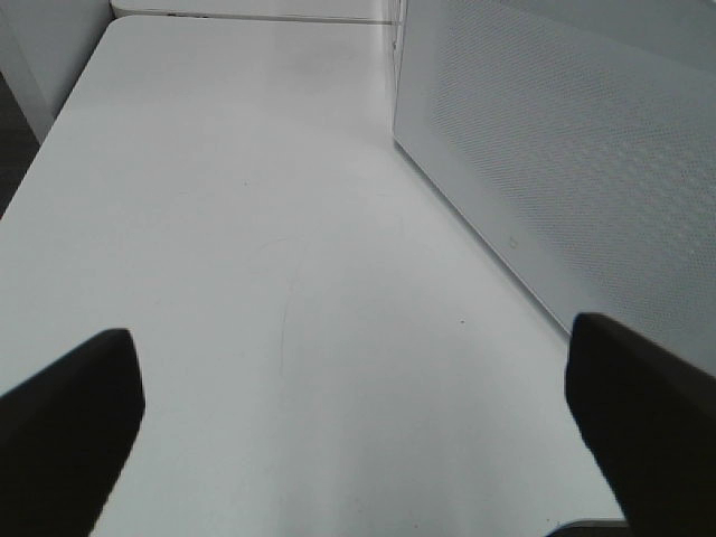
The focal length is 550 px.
pixel (104, 78) further than 500 millimeters from cam
True or false?
Answer:
true
I'm trying to tell which is farther from the camera, pixel (679, 448) or the white dotted microwave panel at (582, 147). Use a full sentence.
Answer:
Looking at pixel (679, 448) and the white dotted microwave panel at (582, 147), the one further back is the white dotted microwave panel at (582, 147).
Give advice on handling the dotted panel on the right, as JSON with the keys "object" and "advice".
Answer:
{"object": "dotted panel", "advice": "Push or hold it gently by an edge, and avoid scraping its face."}
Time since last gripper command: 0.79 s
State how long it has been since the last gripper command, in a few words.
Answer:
0.79 s
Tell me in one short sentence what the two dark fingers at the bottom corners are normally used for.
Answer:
They are used for gripping and holding objects.
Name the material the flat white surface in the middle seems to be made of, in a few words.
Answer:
Smooth painted metal or plastic
